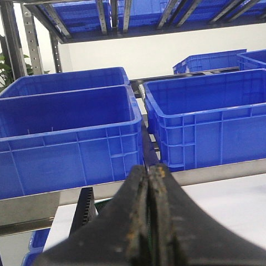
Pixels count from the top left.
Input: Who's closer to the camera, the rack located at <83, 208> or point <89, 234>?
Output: point <89, 234>
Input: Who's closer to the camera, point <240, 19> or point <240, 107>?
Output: point <240, 107>
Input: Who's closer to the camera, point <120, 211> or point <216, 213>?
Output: point <120, 211>
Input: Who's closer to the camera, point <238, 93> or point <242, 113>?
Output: point <242, 113>
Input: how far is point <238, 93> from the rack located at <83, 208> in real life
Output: 27.2 inches
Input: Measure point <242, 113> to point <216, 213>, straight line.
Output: 9.2 inches
